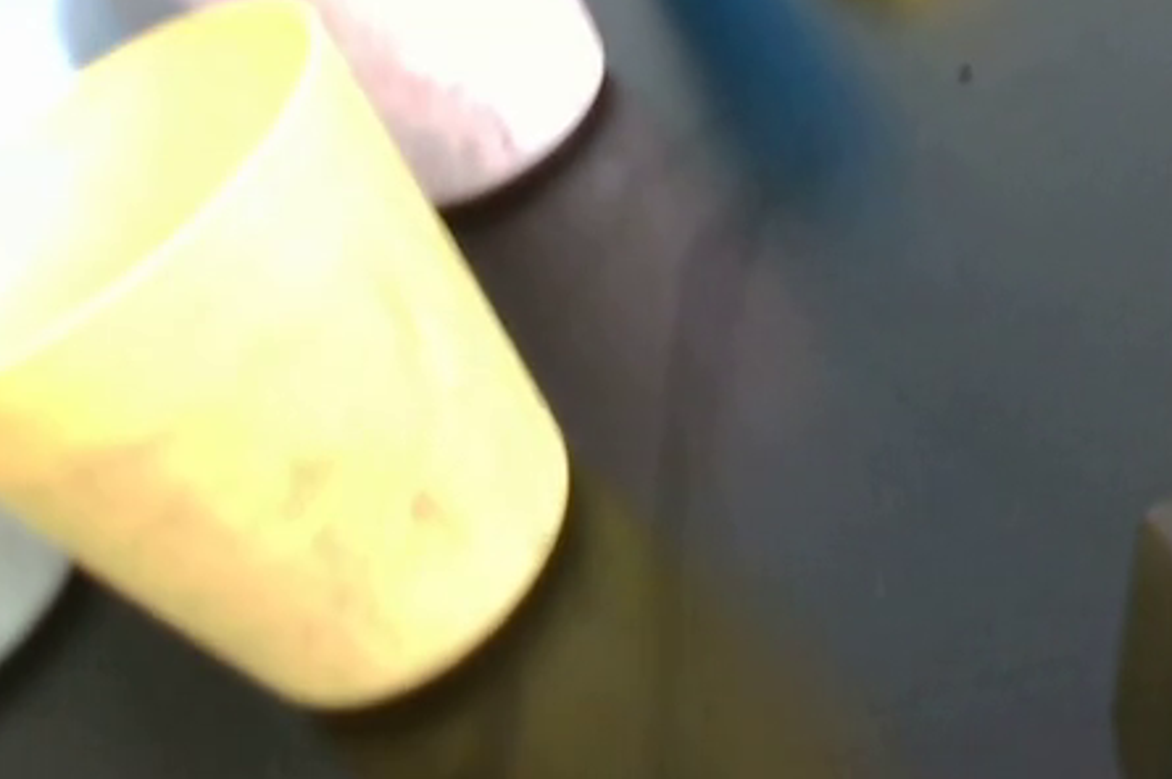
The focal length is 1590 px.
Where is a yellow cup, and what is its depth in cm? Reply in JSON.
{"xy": [185, 325], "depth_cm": 18.9}
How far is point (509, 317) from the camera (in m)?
0.296
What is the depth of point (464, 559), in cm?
22.7
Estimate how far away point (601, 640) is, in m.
0.219
